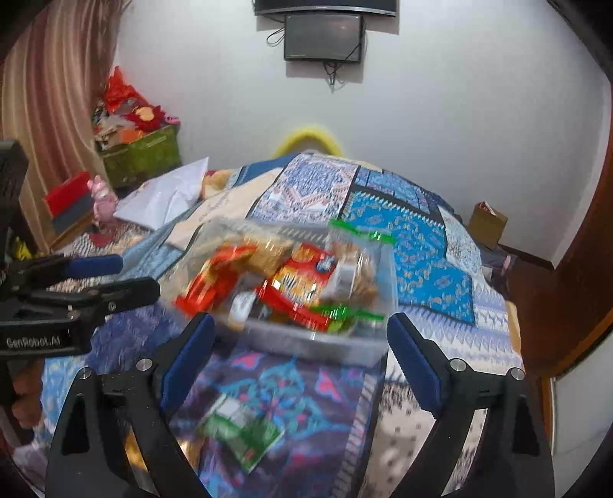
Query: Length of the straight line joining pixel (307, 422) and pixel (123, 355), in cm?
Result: Best guess: 24.8 centimetres.
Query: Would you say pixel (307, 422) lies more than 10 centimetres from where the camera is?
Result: yes
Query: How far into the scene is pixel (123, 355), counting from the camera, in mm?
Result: Pixel (123, 355) sits about 230 millimetres away.
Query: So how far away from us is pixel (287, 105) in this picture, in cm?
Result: Looks like 114.3 centimetres.
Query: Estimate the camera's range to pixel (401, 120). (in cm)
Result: Around 102.4 centimetres.
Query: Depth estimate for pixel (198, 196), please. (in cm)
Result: Roughly 81.0 centimetres.
